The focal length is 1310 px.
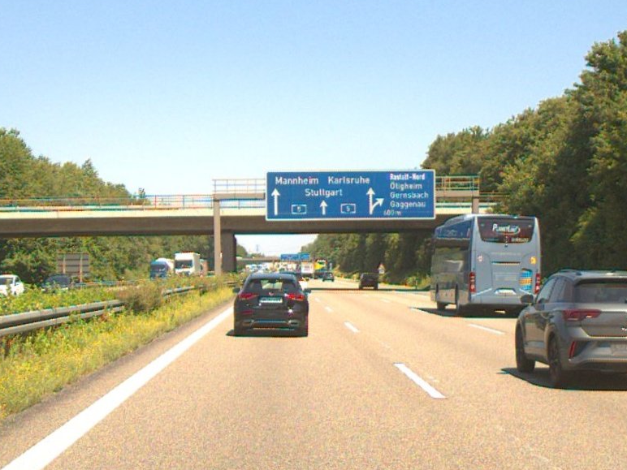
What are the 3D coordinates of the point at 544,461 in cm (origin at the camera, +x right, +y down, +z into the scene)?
(192, 179, 1082)

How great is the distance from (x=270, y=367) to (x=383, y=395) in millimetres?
4654

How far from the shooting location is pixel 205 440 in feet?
39.3

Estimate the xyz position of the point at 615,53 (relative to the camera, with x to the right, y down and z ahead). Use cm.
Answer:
(1782, -1017, 7770)

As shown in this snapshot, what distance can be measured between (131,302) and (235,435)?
82.4ft

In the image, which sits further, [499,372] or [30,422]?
[499,372]

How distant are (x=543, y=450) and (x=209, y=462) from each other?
9.87 ft

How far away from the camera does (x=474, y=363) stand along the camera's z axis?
22486 mm

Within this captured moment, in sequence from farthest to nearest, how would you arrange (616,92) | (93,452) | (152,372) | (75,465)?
(616,92)
(152,372)
(93,452)
(75,465)

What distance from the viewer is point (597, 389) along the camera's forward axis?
1647 cm

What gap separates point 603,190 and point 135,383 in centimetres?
5328

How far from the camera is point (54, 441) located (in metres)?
11.8

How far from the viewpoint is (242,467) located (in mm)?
10245

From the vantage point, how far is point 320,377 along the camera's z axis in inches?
751

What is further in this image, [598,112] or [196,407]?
[598,112]

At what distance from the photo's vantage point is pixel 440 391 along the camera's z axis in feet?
55.7

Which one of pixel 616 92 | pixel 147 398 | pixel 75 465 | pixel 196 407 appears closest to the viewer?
pixel 75 465

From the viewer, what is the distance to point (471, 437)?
12201 millimetres

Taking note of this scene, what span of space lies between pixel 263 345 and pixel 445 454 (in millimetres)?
16090

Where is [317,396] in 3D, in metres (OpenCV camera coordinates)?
(0.06, 1.89, 16.07)

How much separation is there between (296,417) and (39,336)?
11122 millimetres

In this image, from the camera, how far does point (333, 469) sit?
10.2 meters

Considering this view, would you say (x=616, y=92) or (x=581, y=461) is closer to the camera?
(x=581, y=461)
